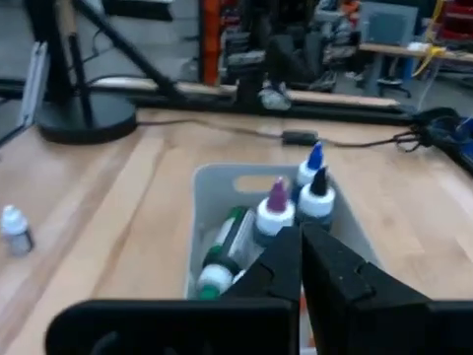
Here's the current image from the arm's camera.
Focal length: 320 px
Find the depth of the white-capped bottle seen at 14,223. Estimated at 28.6 centimetres.
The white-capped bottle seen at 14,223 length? It's about 5.1 centimetres long.
